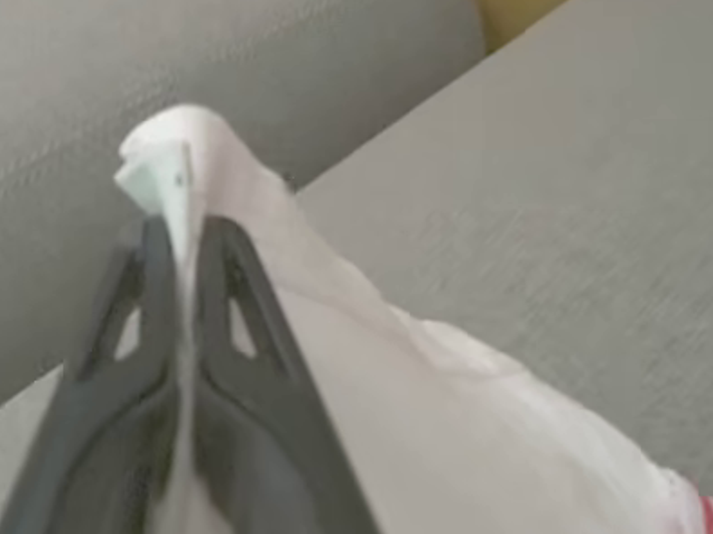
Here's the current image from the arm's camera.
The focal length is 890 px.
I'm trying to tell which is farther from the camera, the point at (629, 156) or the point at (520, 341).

the point at (629, 156)

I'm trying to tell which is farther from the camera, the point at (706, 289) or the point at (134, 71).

the point at (134, 71)

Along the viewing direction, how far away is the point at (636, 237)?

Roughly 29.2 centimeters.

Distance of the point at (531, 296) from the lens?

Its depth is about 27.3 centimeters.

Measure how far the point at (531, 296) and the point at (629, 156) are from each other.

Best guess: 8.4 centimeters.

